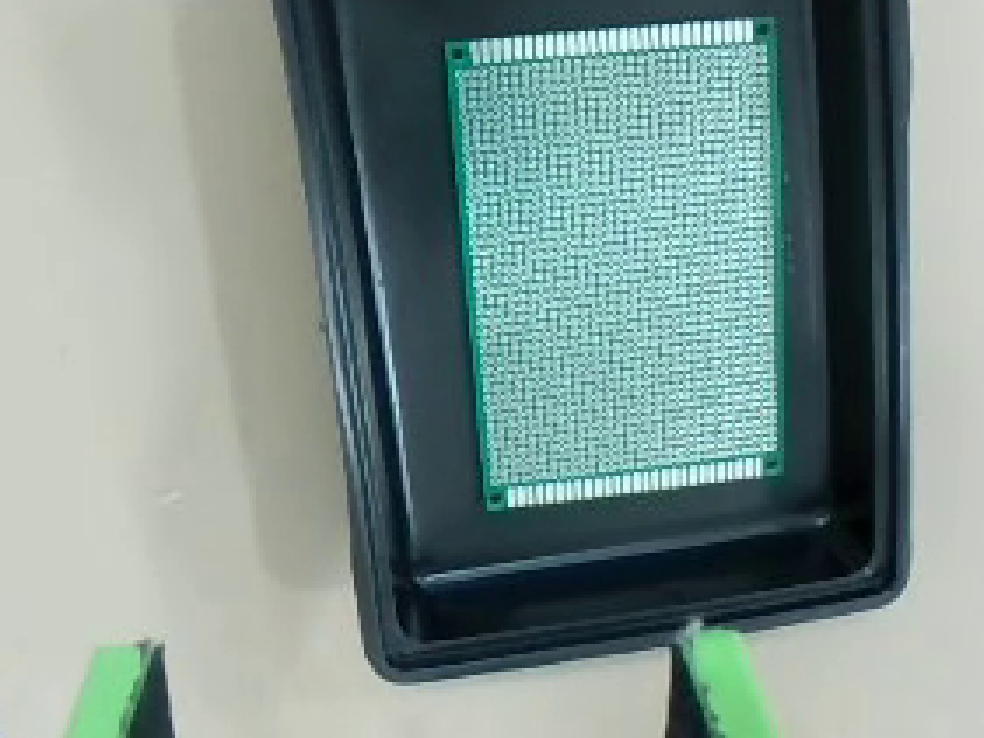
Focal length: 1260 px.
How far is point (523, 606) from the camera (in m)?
0.312
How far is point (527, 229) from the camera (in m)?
0.300
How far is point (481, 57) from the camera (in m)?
0.287
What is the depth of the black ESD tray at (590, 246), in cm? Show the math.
True size ≈ 13.3 cm
Edges: (324, 284), (906, 201)
Size in the image = √((906 − 324)² + (284 − 201)²) = 588 px
Distance = focal length × true size ÷ size in the image = 1260 × 13.3 ÷ 588 = 28.5 cm
